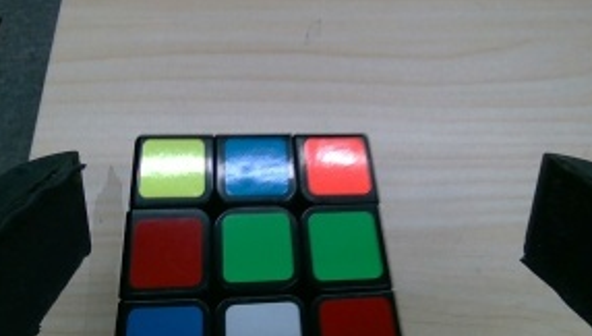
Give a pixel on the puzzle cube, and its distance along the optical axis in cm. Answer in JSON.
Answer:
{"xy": [259, 264], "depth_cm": 9.4}

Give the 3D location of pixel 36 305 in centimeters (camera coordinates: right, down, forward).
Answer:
(-4.2, 2.2, 7.1)

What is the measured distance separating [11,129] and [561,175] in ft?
3.21

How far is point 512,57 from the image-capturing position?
0.20 m

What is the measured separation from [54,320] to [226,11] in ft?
0.46

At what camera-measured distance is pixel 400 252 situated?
0.524ft

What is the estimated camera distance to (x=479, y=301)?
0.509 ft

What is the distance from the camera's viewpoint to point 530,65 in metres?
0.20

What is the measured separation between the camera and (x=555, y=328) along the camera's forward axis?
0.15 m

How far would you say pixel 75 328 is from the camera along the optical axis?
0.14 meters

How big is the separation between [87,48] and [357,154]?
13.6 cm

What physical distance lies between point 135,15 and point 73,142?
67 millimetres

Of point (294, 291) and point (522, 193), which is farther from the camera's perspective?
point (522, 193)

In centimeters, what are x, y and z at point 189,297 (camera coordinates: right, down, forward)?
(-2.1, 2.6, 9.0)

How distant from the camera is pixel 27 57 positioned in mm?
927

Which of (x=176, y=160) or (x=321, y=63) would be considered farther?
(x=321, y=63)

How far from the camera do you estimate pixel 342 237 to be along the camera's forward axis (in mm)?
99

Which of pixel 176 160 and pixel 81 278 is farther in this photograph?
pixel 81 278
